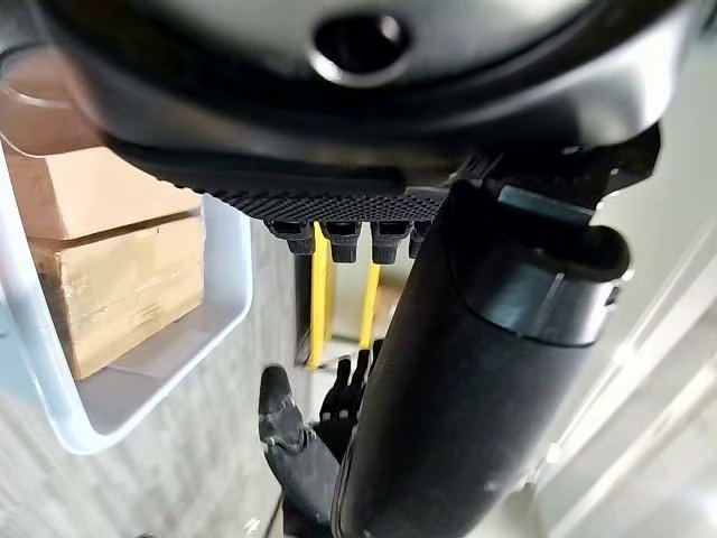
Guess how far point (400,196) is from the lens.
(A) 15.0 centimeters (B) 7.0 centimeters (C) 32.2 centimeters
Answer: B
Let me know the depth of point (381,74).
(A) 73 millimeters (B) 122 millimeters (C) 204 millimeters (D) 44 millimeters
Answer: D
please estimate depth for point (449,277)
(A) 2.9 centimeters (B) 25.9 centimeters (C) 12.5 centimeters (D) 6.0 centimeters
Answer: D
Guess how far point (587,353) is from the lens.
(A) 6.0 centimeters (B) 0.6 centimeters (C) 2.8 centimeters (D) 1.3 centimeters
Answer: A
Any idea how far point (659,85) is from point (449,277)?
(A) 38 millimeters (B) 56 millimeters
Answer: A
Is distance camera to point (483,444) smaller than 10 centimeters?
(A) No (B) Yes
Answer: B
